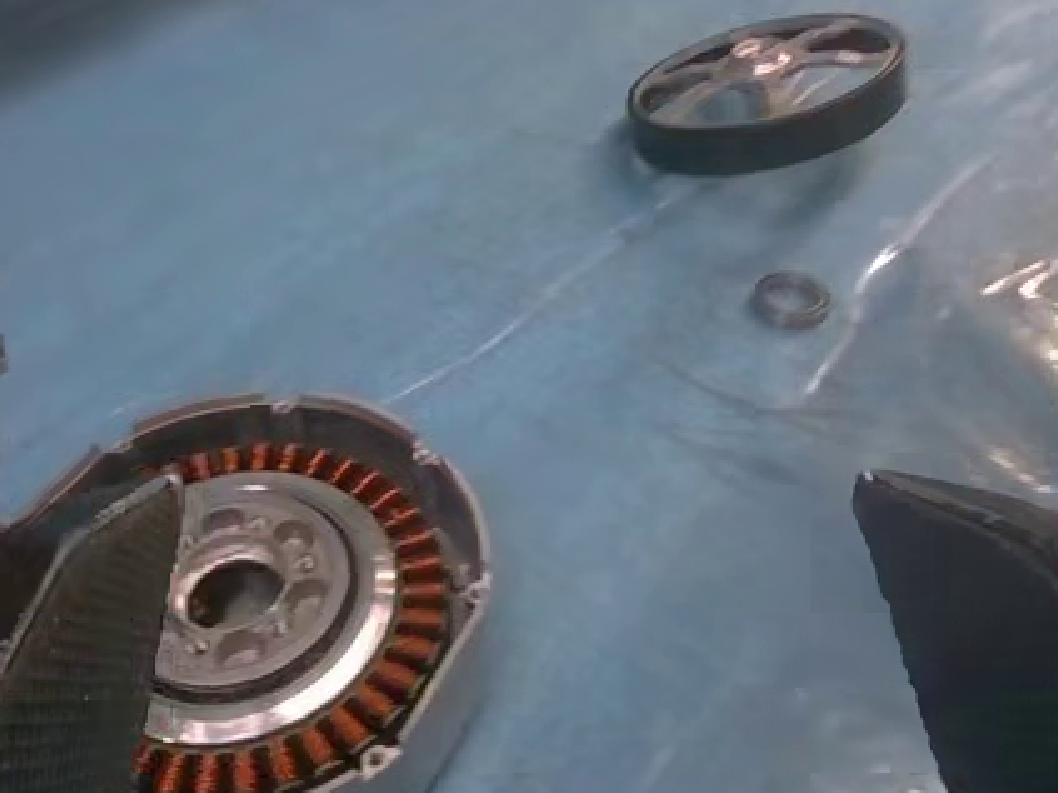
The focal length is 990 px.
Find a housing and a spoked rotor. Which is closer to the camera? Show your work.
Housing: at (273, 654), depth: about 16.9 cm
Spoked rotor: at (766, 88), depth: about 31.0 cm
Depths: 16.9 < 31.0
Answer: housing
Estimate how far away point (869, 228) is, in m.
0.293
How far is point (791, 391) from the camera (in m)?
0.248
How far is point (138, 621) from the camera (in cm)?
9.1
